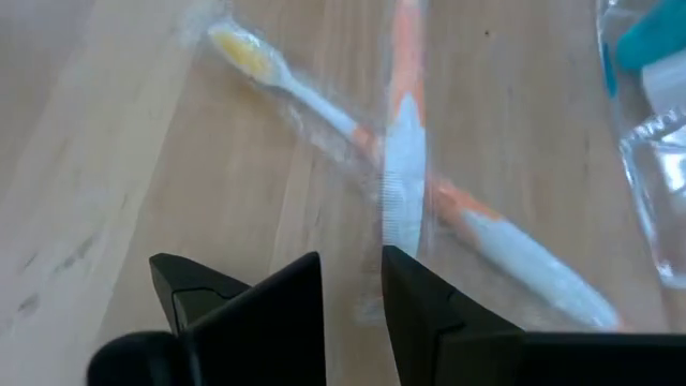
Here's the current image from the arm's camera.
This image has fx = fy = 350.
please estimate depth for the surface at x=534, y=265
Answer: 0.114 m
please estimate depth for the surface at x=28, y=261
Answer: 0.107 m
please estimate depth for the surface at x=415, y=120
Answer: 0.132 m
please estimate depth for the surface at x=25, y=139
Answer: 0.119 m
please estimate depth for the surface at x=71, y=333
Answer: 0.102 m
